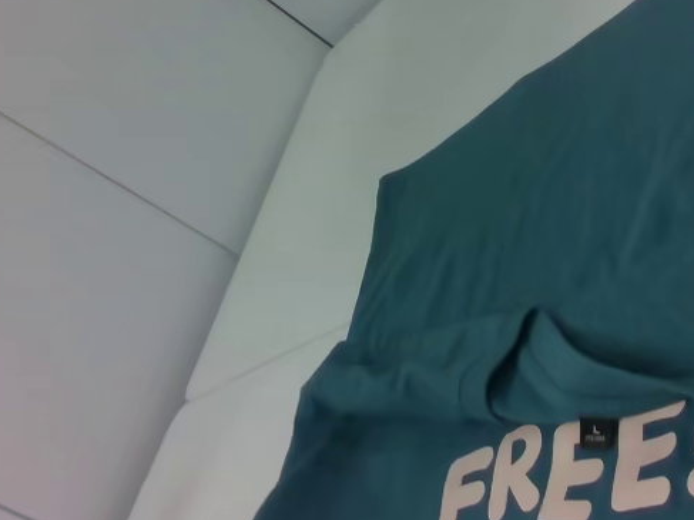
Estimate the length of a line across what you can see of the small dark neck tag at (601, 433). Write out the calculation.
True size ~ 1.7 cm
Edges: (580, 433), (617, 433)
Apparent size = 617 - 580 = 37 px
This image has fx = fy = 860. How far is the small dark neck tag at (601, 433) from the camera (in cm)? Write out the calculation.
Distance from the camera = focal length * true size / apparent size = 860 * 1.7 / 37 = 39.5 cm
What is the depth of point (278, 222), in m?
1.038
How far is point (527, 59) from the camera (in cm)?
69.8
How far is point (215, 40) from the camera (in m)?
1.222
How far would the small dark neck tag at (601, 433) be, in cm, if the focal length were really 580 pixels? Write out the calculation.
Distance from the camera = focal length * true size / apparent size = 580 * 1.7 / 37 = 26.6 cm
